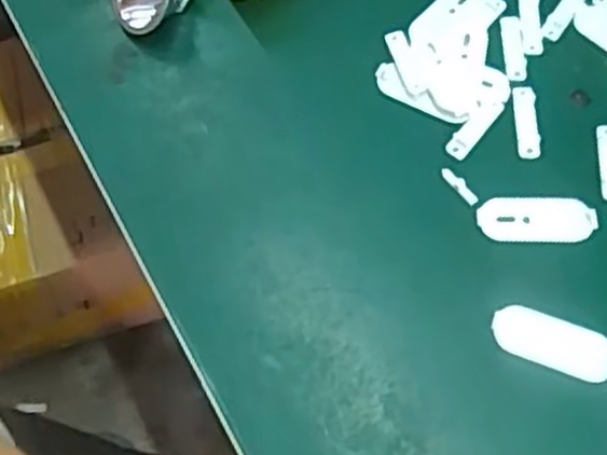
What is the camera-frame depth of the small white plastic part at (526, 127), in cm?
38.2
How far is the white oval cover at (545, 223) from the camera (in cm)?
35.8
